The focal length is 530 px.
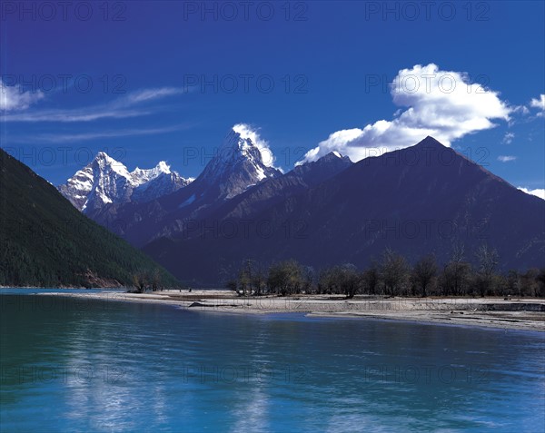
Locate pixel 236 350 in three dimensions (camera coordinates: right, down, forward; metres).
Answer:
(-3.48, 13.04, 51.59)

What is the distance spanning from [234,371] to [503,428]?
19993 millimetres

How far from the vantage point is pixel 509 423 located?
27.9 meters

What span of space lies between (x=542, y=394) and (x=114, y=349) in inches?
1463

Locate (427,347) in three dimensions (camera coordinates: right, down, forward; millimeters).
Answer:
(16444, 13888, 56469)

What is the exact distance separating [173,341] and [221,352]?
10.3 meters

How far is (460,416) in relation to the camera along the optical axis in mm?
29141

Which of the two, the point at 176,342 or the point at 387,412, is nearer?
the point at 387,412

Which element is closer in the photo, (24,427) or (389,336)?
(24,427)

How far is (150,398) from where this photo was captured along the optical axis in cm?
3183

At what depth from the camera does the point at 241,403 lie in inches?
1232

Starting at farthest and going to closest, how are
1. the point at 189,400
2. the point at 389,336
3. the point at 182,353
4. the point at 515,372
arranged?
the point at 389,336
the point at 182,353
the point at 515,372
the point at 189,400

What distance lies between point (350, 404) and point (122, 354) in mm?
25147

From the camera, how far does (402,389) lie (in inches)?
1388

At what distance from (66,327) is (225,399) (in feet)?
159

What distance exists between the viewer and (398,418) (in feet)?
93.6

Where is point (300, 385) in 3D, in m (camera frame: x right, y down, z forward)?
(1.88, 11.49, 36.16)

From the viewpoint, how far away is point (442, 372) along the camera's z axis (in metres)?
41.5

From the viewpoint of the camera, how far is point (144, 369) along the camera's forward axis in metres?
41.1

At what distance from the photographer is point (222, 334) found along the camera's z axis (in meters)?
66.7

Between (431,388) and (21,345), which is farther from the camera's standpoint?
(21,345)

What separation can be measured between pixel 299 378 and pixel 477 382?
41.5 ft

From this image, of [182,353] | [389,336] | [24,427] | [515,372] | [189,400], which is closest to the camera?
[24,427]
